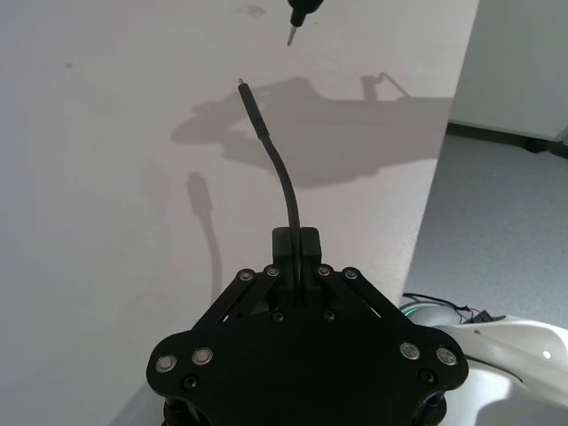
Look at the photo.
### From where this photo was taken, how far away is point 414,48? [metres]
about 0.357 metres

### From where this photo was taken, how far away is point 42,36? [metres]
about 0.374 metres

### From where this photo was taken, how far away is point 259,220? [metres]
about 0.268 metres

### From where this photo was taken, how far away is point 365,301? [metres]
about 0.141 metres

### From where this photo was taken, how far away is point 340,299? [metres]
about 0.140 metres

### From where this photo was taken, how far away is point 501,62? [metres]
about 1.026 metres

